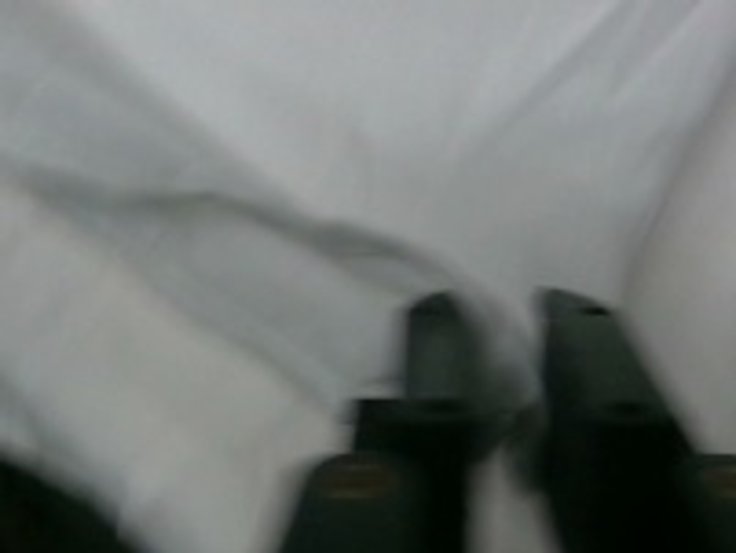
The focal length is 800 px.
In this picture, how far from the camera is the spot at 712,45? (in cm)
16.0 cm.
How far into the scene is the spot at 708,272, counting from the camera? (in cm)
14.1 cm.
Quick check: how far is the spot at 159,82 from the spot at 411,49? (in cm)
5.7 cm.
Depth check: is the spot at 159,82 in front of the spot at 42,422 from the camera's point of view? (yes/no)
No.
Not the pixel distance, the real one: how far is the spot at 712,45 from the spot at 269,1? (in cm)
10.0 cm.
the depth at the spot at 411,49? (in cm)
17.7 cm.
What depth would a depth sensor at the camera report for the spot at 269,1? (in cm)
19.3 cm.
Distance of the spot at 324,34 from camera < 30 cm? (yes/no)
Yes.
